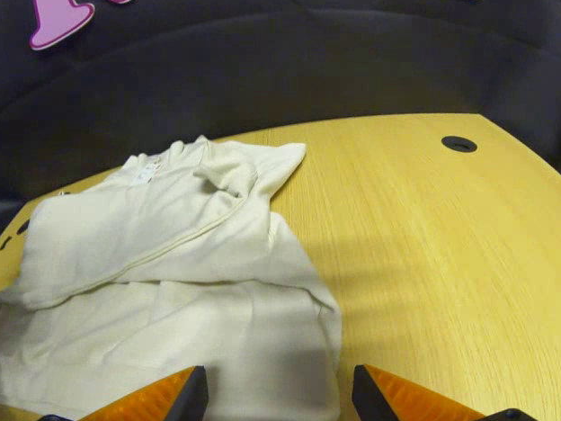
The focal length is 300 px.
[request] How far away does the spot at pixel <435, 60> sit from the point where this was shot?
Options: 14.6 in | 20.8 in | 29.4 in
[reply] 14.6 in
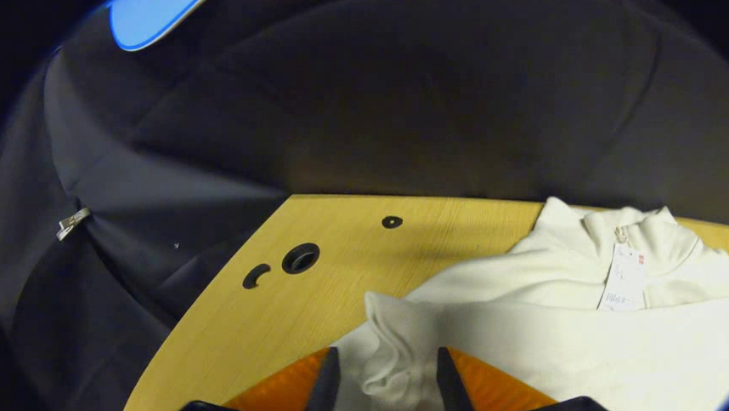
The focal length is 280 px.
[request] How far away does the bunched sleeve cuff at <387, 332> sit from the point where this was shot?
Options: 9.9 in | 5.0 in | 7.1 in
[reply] 7.1 in
